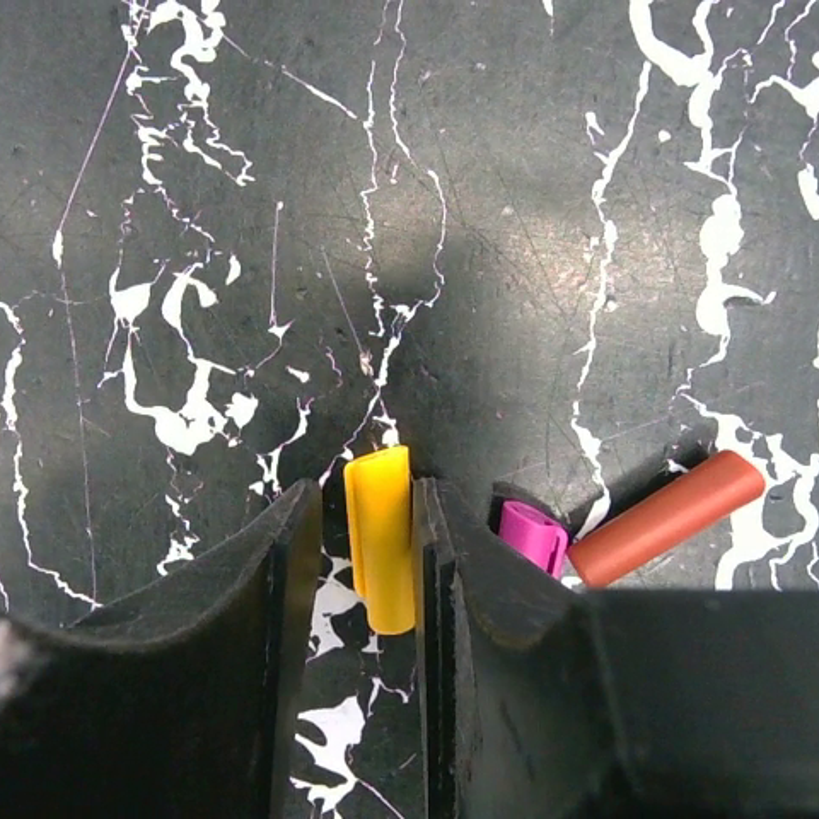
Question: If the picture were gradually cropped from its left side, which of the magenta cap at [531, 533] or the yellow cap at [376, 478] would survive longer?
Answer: The magenta cap

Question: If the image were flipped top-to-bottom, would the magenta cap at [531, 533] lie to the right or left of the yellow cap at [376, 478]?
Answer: Right

